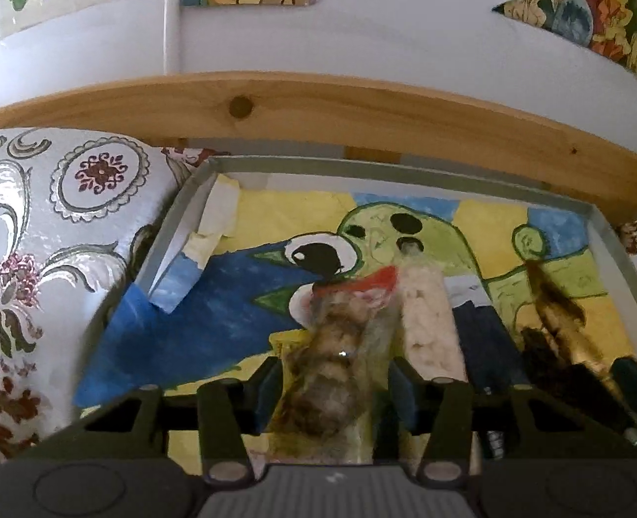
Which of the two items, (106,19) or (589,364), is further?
(106,19)

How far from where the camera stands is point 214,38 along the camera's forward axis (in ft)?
0.941

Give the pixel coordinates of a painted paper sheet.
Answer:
(215, 309)

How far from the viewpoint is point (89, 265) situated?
184mm

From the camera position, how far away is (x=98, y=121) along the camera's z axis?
0.262 metres

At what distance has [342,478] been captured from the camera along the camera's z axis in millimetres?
56

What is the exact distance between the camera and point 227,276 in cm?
23.2

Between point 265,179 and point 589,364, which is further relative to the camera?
point 265,179

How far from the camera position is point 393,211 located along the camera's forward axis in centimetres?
27.8

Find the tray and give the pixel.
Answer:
(619, 252)

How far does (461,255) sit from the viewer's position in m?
0.253

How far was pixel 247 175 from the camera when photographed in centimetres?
28.5

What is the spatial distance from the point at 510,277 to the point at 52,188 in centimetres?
32.3

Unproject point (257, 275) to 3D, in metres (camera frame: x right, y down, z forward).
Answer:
(-0.040, 0.011, 0.236)

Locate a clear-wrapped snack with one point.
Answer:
(333,359)

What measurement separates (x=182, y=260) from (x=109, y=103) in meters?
0.168

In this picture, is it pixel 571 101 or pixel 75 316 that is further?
pixel 571 101

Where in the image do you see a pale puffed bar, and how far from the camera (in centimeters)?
(427, 314), 17.5 centimeters

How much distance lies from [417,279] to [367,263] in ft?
0.193

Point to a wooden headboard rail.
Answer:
[333,103]

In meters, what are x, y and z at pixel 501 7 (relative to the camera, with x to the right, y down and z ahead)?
(0.163, -0.235, 0.243)

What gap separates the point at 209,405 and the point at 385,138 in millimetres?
240
